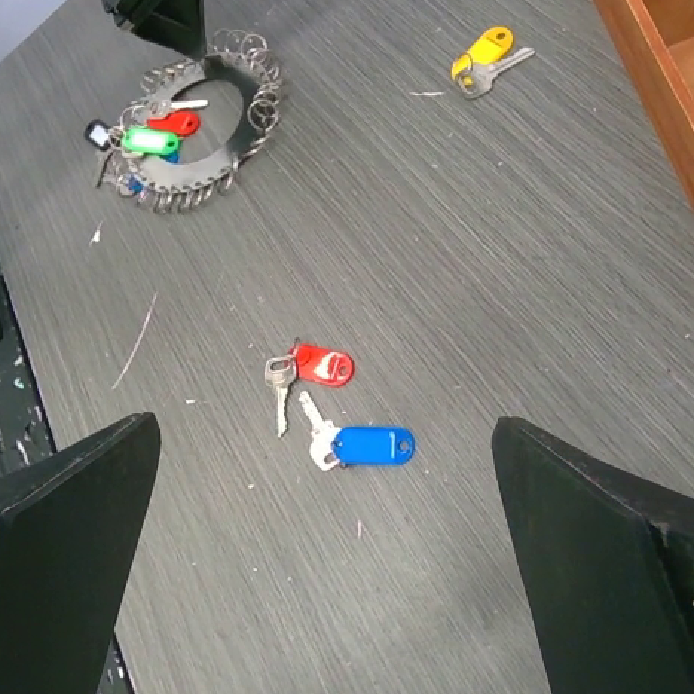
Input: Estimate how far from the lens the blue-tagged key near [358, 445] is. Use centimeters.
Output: 34.3 cm
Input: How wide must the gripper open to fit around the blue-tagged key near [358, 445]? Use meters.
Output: 0.021 m
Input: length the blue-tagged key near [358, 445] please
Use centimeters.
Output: 4.8 cm
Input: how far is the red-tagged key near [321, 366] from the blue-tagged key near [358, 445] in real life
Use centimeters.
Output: 5.8 cm
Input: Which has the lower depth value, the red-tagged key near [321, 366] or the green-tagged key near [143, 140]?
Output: The red-tagged key
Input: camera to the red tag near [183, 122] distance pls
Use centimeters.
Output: 49.2 cm
